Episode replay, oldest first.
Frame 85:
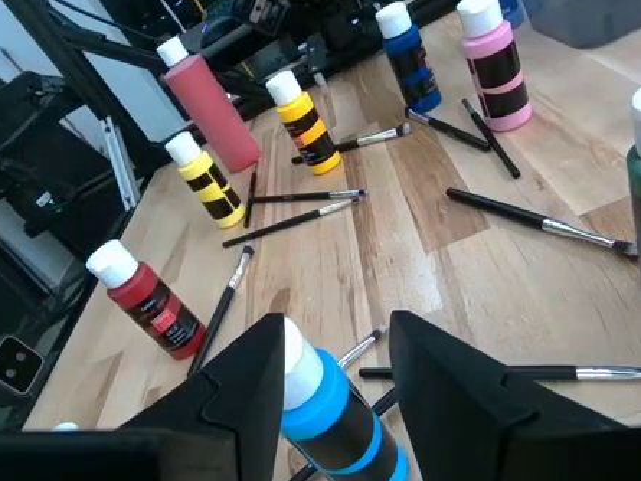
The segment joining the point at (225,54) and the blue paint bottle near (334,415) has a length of 506 millimeters.
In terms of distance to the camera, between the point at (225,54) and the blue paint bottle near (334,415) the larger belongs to the point at (225,54).
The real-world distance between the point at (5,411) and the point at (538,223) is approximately 516 millimeters.
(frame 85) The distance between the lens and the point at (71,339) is 461 millimeters.
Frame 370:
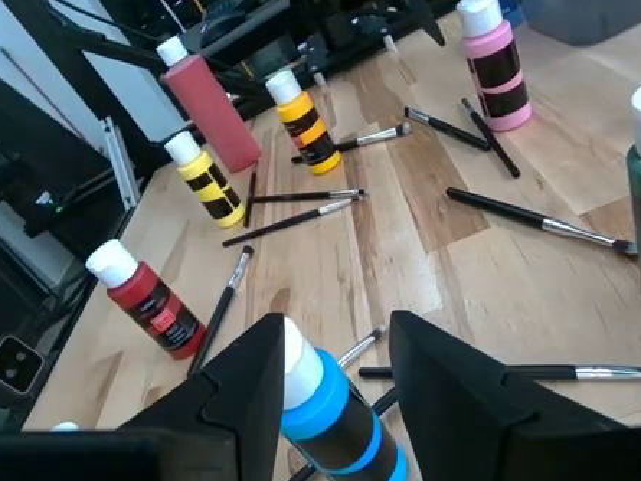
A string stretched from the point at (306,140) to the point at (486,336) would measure 269 millimeters.
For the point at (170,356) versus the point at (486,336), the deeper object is the point at (170,356).
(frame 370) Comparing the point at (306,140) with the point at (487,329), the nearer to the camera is the point at (487,329).
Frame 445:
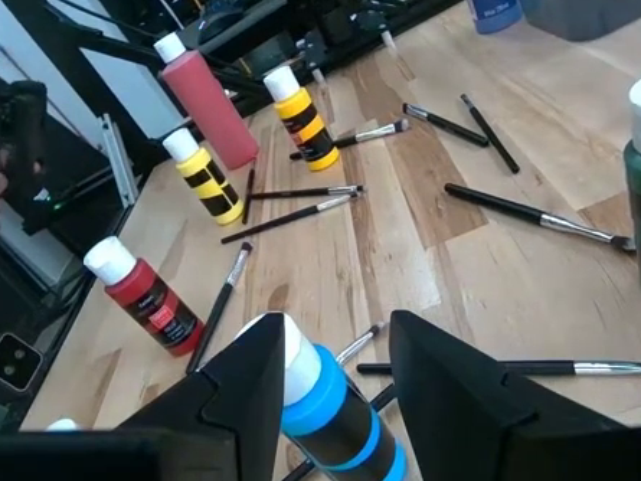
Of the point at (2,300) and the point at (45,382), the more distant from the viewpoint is the point at (2,300).
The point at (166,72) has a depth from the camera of 507 millimeters.
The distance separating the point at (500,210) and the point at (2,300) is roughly 2915 millimeters.
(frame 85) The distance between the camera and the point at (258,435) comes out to 69 millimeters.
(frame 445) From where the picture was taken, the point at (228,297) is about 373 millimeters away.
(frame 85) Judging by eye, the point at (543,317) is 237 millimeters from the camera.
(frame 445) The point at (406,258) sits 313 millimeters from the camera.
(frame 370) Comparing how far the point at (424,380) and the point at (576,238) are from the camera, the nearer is the point at (424,380).
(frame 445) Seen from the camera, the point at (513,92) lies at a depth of 406 millimeters.
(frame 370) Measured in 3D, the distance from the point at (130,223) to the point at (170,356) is 326 millimeters.
